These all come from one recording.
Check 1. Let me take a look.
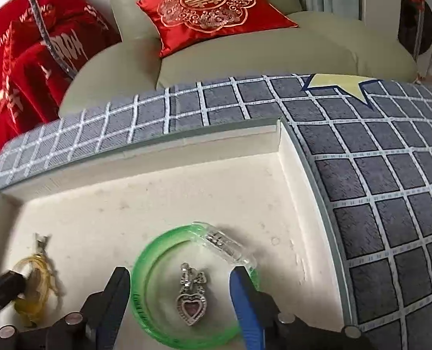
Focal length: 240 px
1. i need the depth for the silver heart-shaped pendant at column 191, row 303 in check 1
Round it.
12 cm.
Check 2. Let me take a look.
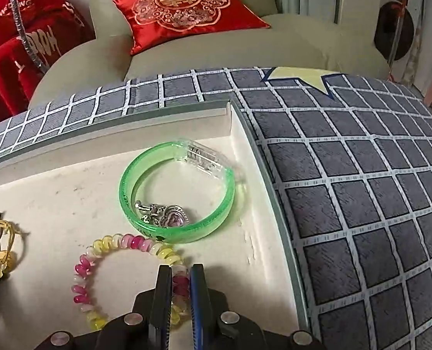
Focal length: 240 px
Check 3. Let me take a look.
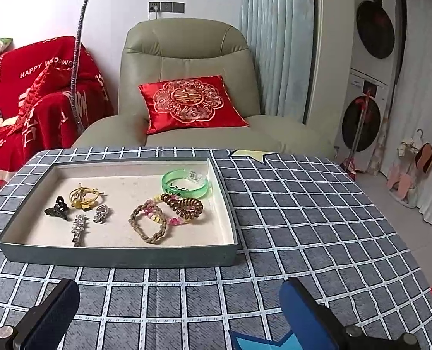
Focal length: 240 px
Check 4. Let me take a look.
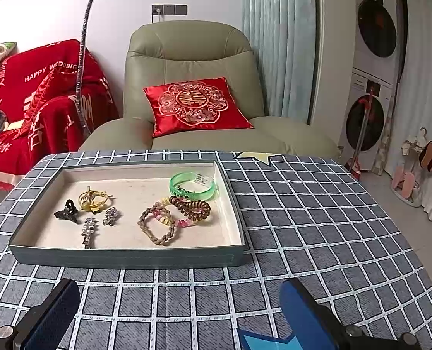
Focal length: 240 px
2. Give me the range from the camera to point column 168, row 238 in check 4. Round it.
28 cm.
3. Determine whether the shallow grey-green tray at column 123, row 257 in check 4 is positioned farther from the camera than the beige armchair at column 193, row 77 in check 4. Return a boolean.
False
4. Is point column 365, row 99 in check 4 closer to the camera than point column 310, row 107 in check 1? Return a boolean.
False
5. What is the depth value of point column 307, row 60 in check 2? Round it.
49 cm.
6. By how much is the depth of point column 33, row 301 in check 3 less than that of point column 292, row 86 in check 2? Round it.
8 cm.
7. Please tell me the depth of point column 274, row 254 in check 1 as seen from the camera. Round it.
14 cm.
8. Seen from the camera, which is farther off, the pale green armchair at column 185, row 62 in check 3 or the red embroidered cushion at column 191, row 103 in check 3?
The pale green armchair.
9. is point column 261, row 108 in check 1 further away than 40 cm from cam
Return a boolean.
False
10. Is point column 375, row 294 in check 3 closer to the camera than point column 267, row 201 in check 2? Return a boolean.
False
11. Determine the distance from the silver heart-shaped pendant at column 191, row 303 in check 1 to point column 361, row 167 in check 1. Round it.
17 cm.
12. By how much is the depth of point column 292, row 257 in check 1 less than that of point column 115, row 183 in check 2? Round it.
3 cm.
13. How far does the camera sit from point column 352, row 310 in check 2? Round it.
11 cm.
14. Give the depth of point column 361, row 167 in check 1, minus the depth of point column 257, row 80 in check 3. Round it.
-124 cm.
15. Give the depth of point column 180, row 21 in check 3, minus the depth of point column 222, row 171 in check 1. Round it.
100 cm.
